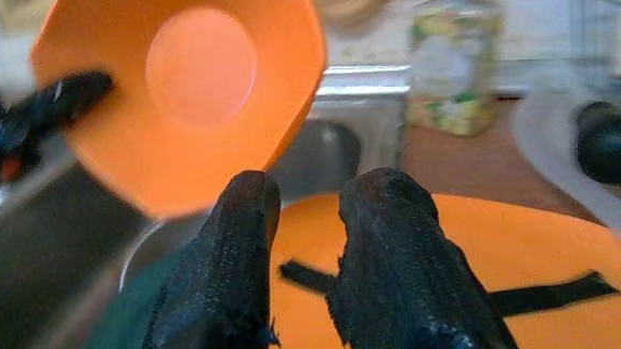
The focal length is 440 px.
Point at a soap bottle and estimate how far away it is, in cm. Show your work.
Pixel: (455, 27)
Opposite edges: (412, 28), (498, 34)
Size in pixels = sqrt((498 - 412)^2 + (34 - 28)^2) = 86 px
Real size: about 7.7 cm
Depth = focal length * real size / size in pixels = 440 * 7.7 / 86 = 39.4 cm
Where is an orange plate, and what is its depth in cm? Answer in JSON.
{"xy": [181, 3], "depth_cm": 32.9}
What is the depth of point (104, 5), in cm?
32.3
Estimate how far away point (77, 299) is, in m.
0.512
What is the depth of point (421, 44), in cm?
42.5
